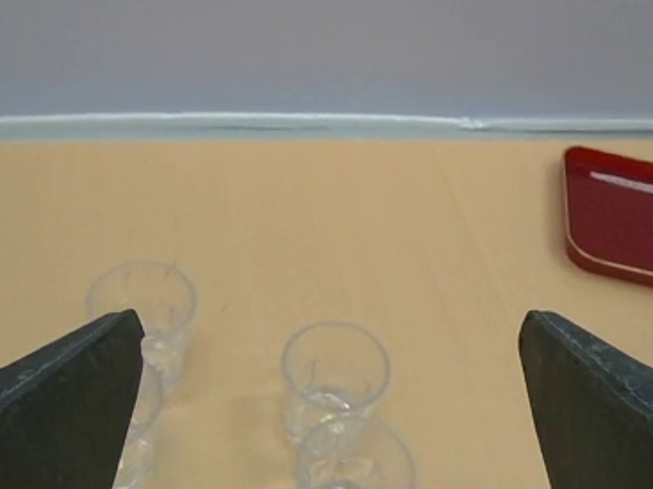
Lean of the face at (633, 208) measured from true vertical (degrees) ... 89
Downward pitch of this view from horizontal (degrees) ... 45
